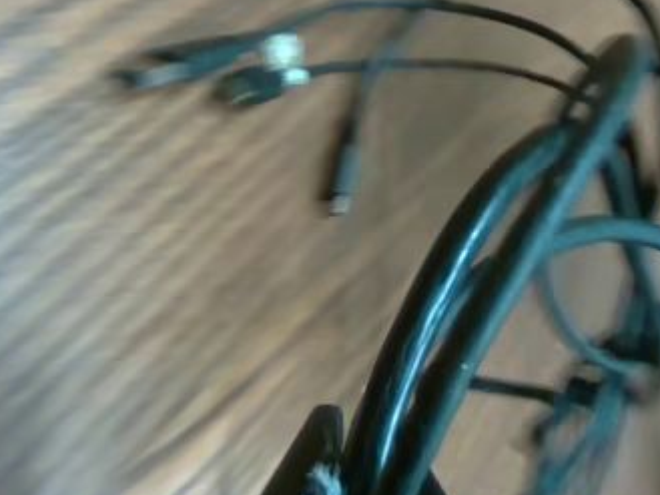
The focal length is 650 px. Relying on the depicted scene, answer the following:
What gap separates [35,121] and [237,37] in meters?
0.077

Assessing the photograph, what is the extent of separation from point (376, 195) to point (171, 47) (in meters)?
0.100

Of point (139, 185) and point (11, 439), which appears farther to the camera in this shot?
point (139, 185)

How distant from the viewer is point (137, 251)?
17.9 centimetres

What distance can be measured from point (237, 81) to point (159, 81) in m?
0.029

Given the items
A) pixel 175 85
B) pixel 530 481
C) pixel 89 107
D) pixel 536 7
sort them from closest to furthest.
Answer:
pixel 89 107 → pixel 175 85 → pixel 530 481 → pixel 536 7

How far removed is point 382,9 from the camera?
0.276 meters

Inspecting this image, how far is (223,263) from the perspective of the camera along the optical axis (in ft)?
0.654

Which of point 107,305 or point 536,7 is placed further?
point 536,7

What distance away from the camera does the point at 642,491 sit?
429 millimetres

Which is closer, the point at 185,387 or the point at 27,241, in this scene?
the point at 27,241

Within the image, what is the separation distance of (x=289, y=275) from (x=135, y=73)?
80 millimetres

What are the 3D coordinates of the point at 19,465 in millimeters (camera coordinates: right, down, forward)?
(-69, 49, 152)

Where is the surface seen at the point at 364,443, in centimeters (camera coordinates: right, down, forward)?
(0.4, 2.2, 7.6)

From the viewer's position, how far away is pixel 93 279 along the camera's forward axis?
0.169 metres

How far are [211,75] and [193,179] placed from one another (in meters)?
0.035

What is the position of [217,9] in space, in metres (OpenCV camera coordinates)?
(-0.036, -0.078, 0.209)

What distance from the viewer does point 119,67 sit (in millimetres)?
180

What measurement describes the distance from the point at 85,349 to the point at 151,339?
0.019 metres

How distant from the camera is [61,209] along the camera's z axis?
0.165 meters

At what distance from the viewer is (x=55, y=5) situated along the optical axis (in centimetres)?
16.9

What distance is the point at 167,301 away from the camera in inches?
7.24

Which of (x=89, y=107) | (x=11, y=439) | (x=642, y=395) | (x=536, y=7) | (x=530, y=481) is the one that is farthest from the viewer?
(x=642, y=395)
